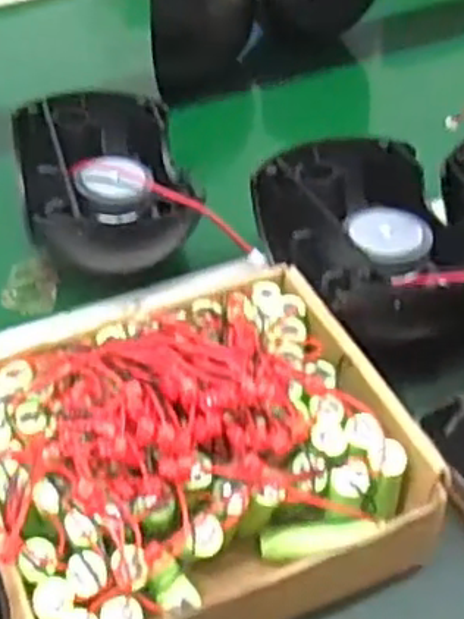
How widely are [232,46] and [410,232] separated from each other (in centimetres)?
25.3

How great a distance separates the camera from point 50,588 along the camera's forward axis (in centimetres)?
30.1

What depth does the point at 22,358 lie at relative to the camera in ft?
1.223

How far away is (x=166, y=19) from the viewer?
22.54 inches

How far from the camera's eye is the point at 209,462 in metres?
0.328

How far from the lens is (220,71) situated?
617mm

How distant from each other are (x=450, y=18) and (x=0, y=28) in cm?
50.1

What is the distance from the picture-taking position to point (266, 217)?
44.5cm

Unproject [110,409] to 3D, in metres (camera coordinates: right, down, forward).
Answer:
(-0.044, 0.036, 0.312)

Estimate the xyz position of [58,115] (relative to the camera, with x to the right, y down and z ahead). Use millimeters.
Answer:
(-100, -112, 482)

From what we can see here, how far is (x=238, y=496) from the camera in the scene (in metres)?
0.324

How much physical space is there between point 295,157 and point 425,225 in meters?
0.075

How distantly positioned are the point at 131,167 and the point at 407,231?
154mm

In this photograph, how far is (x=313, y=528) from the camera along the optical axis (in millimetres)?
348

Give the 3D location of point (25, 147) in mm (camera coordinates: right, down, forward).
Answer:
(-119, -94, 485)

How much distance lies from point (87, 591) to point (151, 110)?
29.1cm

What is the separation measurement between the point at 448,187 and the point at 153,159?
165 millimetres

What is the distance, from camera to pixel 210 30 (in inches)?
23.30
